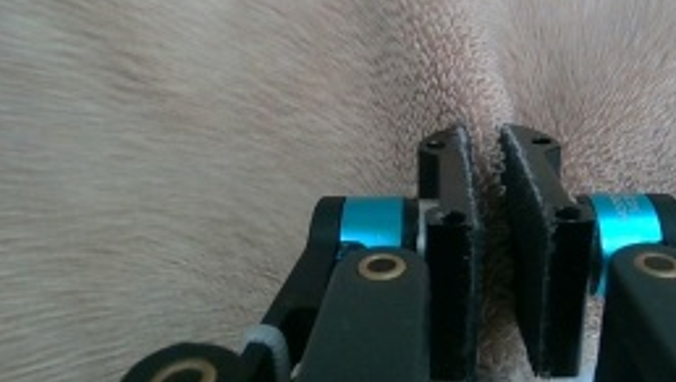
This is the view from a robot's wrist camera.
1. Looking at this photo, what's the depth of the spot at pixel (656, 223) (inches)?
3.0
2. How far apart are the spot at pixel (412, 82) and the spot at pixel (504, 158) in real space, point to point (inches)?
1.2
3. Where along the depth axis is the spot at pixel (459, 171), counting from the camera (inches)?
3.6
